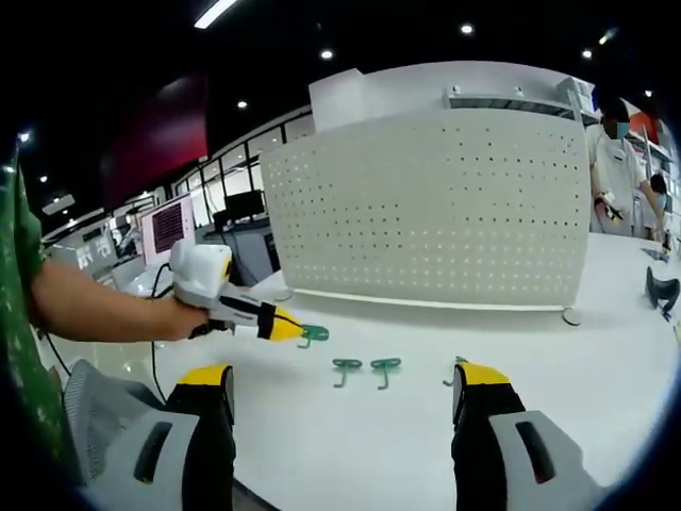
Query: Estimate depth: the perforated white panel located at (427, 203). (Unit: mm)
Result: 366mm
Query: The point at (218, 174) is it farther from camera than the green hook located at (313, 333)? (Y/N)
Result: Y
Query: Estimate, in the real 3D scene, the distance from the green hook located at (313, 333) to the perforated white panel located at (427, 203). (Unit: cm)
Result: 28.4cm
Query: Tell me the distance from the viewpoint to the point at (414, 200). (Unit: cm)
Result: 37.4cm
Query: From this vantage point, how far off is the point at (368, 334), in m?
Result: 0.385m
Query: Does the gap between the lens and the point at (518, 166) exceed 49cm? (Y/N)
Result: N
